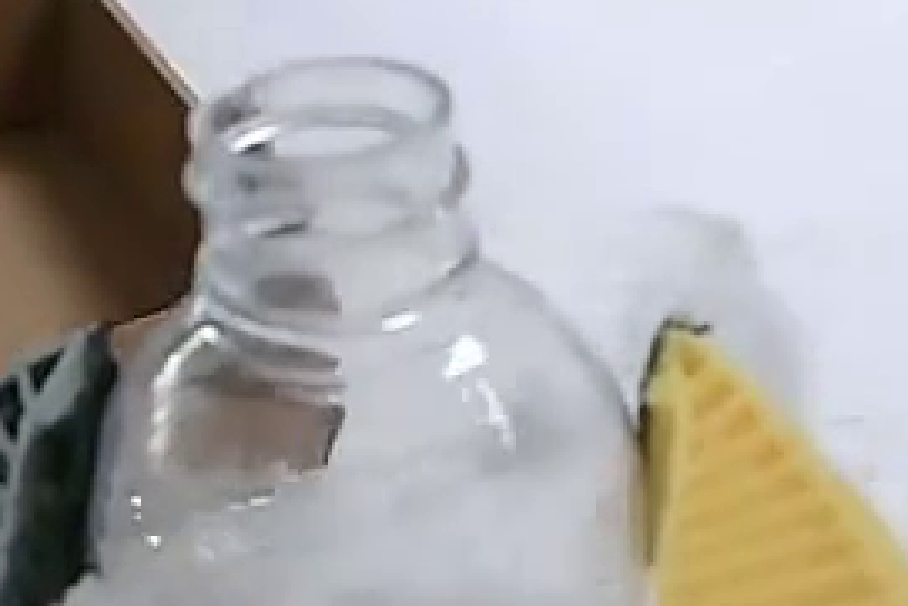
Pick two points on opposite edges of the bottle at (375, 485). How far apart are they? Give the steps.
True size ≈ 3.9 cm
Edge pixels: (115, 485), (634, 485)
Apparent size = 634 - 115 = 519 px
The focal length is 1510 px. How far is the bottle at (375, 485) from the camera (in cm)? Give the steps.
Distance from the camera = focal length * true size / apparent size = 1510 * 3.9 / 519 = 11.3 cm
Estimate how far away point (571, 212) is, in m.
0.481
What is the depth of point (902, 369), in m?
0.413
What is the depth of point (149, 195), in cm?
45.2
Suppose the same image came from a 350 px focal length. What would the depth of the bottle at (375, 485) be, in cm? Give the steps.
Distance from the camera = focal length * true size / apparent size = 350 * 3.9 / 519 = 2.6 cm
